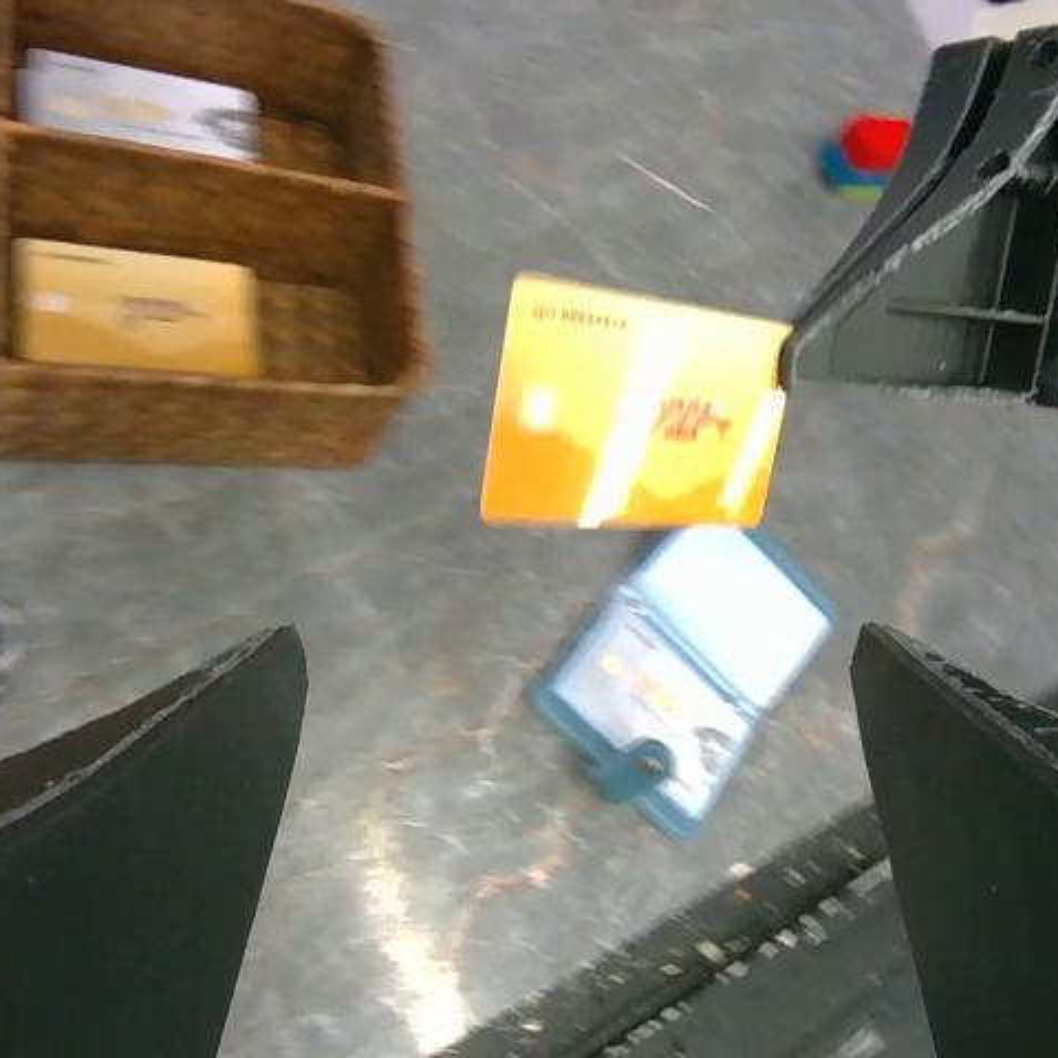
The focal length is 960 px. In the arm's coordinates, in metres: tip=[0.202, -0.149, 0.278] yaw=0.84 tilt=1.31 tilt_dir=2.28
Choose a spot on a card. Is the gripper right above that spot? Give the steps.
Card: at (635, 417)
Spot straight below the gripper: (264, 821)
Error right in the picture ≈ 0.036 m
Error up in the picture ≈ 0.072 m
Picture right, in the arm's axes = (cos(yaw), sin(yaw)) = (cos(0.84), sin(0.84)) = (0.667, 0.745)
Picture up, in the arm's axes = (-sin(yaw), cos(yaw)) = (-0.745, 0.667)
Move = error right × picture right + error up × picture up = 0.036 × (0.667, 0.745) + 0.072 × (-0.745, 0.667) = (-0.030, 0.075) m
Goal = tip + move = (0.202, -0.149) + (-0.030, 0.075) = (0.172, -0.074) m
Distance to move = √((-0.030)² + 0.075²) = 0.081 m
Lined up (within 0.02 m)? 0.081 ≥ 0.02, so no
